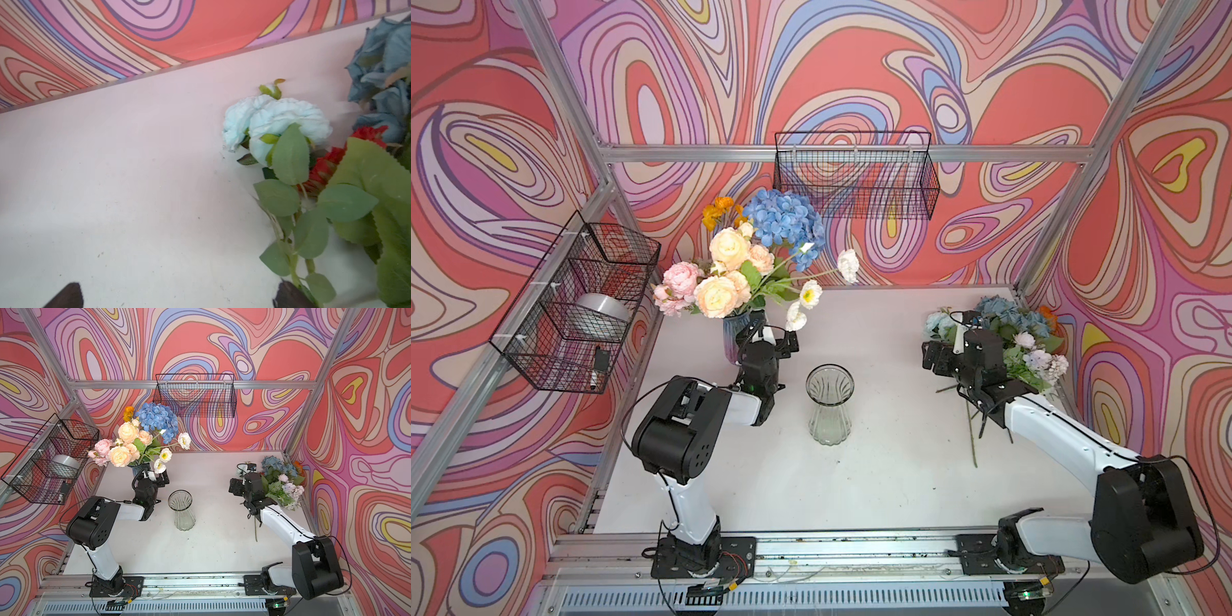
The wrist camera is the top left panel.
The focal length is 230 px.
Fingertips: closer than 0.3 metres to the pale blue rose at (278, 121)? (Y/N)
Y
